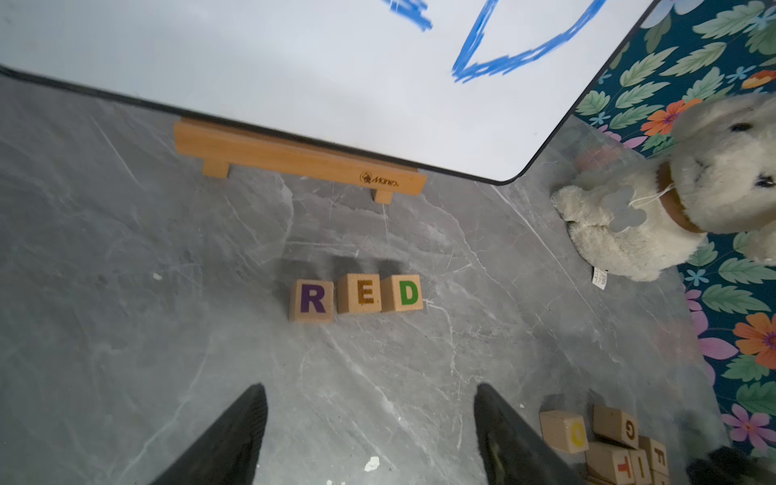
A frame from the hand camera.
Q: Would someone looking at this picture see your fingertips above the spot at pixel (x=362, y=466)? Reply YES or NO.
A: YES
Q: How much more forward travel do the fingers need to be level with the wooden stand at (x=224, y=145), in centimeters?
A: approx. 13.1 cm
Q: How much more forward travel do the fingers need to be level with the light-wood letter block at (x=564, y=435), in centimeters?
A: approx. 10.0 cm
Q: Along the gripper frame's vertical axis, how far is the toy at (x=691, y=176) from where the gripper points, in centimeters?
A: up 2.1 cm
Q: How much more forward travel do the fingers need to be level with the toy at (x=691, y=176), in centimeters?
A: approx. 21.5 cm
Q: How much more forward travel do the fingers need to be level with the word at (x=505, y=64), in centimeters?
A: approx. 18.3 cm
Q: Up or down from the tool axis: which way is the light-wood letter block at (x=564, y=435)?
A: down
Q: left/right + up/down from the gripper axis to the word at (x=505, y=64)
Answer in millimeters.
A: right 101 mm, then up 109 mm
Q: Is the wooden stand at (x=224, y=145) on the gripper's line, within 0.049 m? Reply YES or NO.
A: NO
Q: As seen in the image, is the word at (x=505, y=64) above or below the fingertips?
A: above
